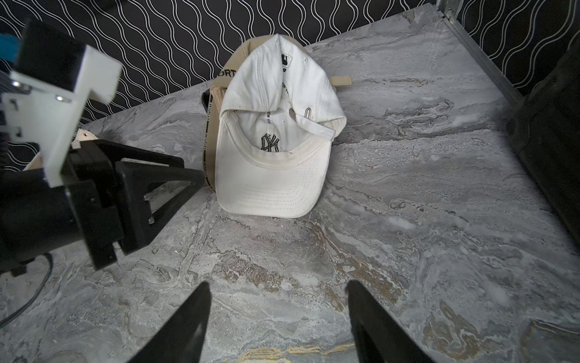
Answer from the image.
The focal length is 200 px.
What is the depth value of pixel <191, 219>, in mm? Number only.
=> 406
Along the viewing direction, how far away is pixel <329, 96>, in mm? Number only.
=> 324
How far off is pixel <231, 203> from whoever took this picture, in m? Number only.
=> 0.307
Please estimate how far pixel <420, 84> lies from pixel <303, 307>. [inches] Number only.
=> 16.8
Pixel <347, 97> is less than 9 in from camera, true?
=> No.
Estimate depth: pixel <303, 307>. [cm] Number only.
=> 28.1
